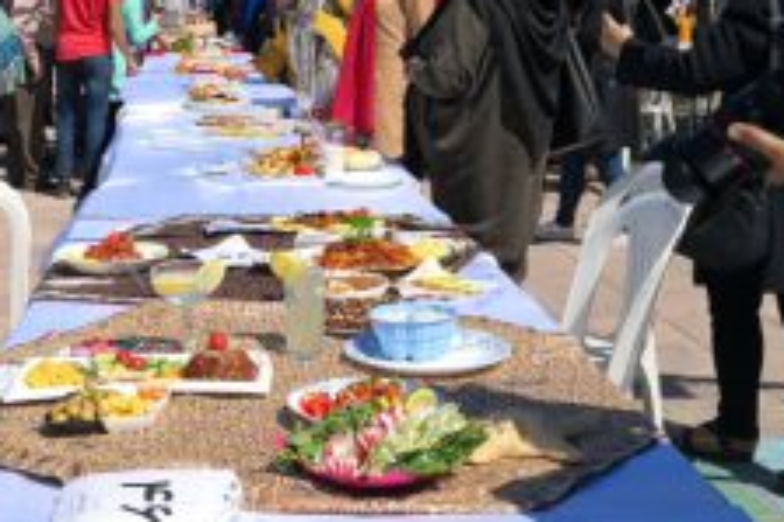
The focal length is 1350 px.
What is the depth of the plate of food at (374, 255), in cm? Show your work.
Edges: (322, 250), (419, 260)
Real size ~ 23.7 cm
Size in the image = sqrt((419 - 322)**2 + (260 - 250)**2) = 98 px
Depth = focal length * real size / size in the image = 1350 * 23.7 / 98 = 326.5 cm
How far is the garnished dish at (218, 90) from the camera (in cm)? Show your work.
Edges: (186, 91), (242, 94)
Real size ~ 30.4 cm
Size in the image = sqrt((242 - 186)**2 + (94 - 91)**2) = 56 px
Depth = focal length * real size / size in the image = 1350 * 30.4 / 56 = 732.9 cm
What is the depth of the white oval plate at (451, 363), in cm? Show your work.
Edges: (345, 357), (512, 344)
Real size ~ 31.1 cm
Size in the image = sqrt((512 - 345)**2 + (357 - 344)**2) = 168 px
Depth = focal length * real size / size in the image = 1350 * 31.1 / 168 = 249.9 cm
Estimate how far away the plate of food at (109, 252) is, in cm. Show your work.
Edges: (55, 270), (159, 242)
Real size ~ 26.9 cm
Size in the image = sqrt((159 - 55)**2 + (270 - 242)**2) = 108 px
Depth = focal length * real size / size in the image = 1350 * 26.9 / 108 = 336.2 cm
